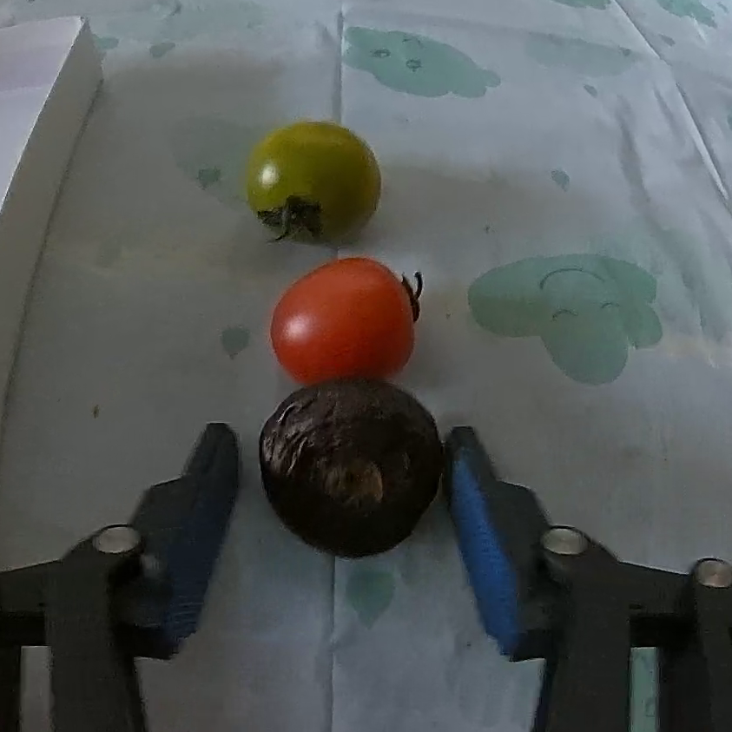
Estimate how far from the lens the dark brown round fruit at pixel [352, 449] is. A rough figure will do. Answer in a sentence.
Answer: I'd estimate 10 cm.
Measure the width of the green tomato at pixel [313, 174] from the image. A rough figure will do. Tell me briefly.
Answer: The green tomato at pixel [313, 174]: about 4 cm.
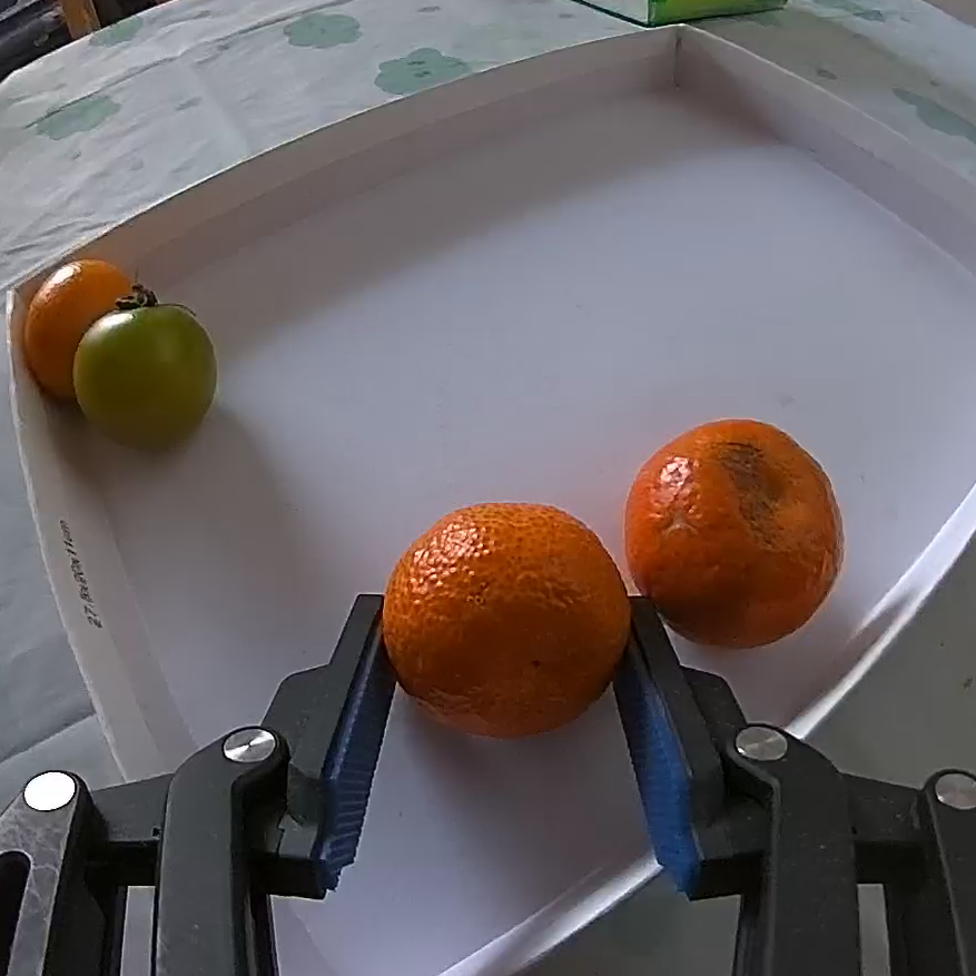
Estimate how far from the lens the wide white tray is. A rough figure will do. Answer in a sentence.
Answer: I'd estimate 19 cm.
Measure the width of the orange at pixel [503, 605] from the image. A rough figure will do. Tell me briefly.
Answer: The orange at pixel [503, 605]: about 4 cm.
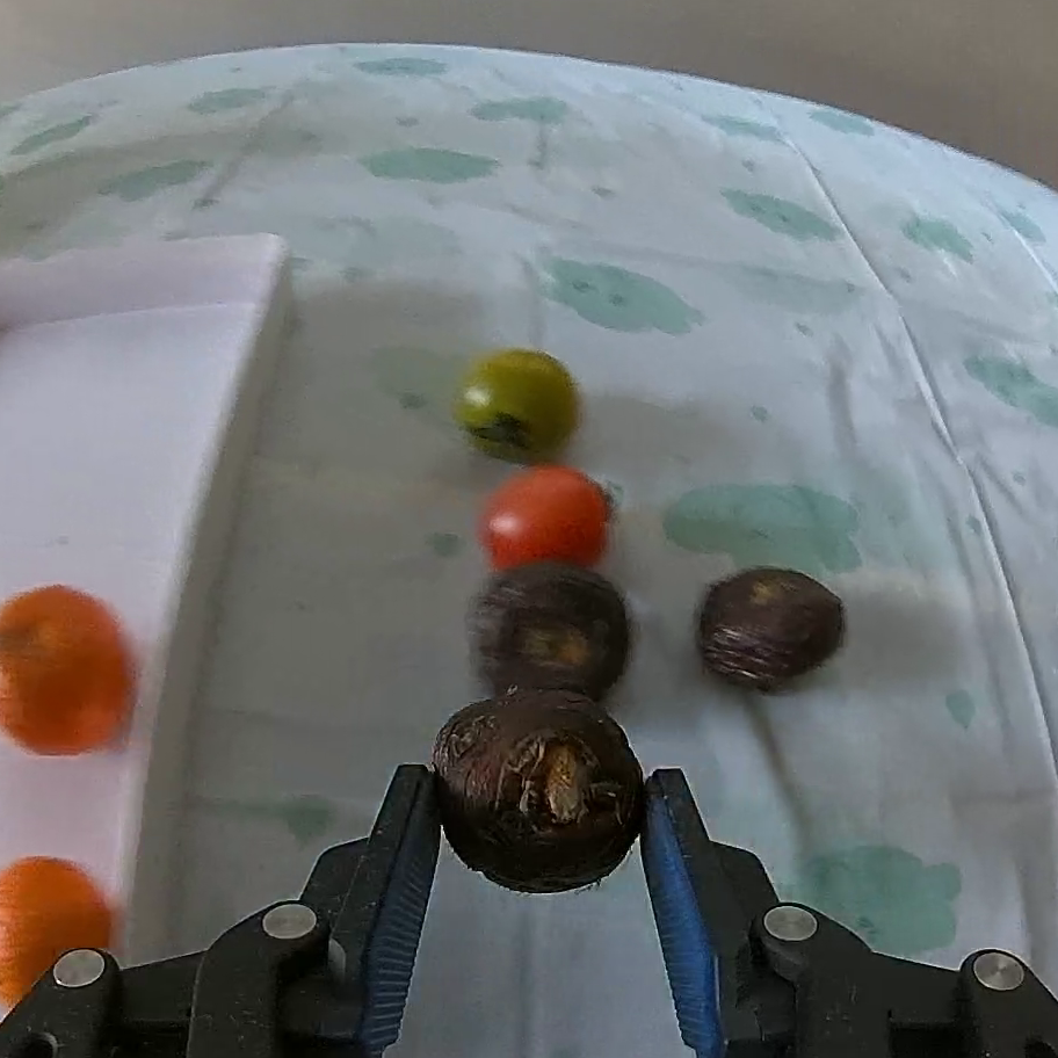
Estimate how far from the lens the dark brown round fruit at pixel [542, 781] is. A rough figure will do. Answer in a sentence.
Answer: I'd estimate 11 cm.
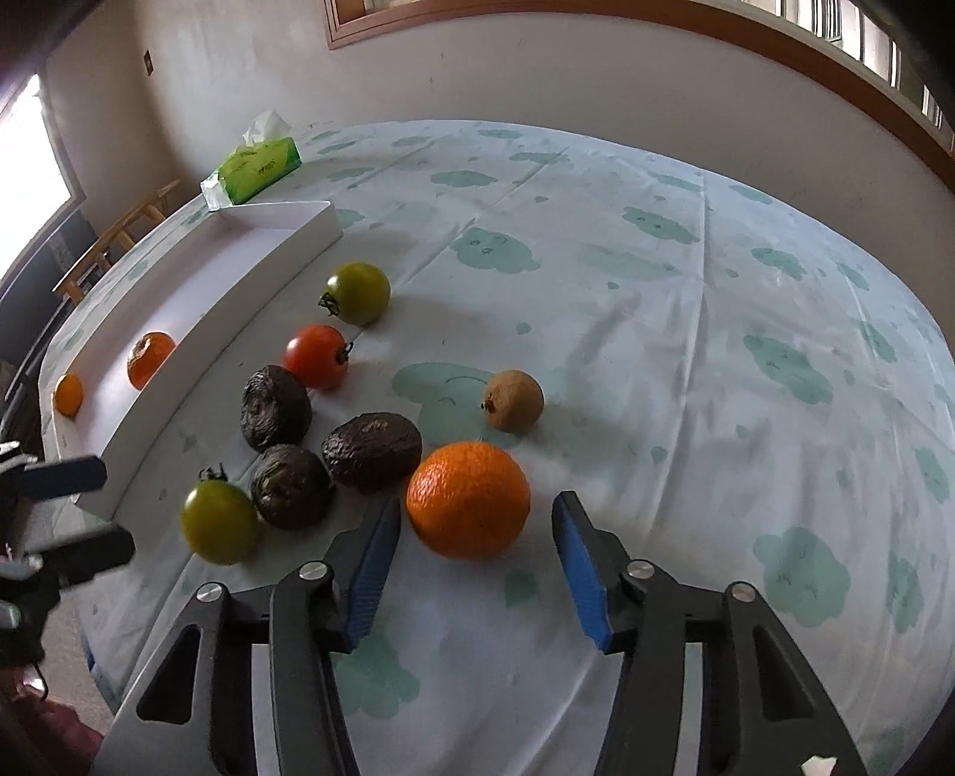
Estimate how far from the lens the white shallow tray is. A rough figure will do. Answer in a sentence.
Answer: I'd estimate 24 cm.
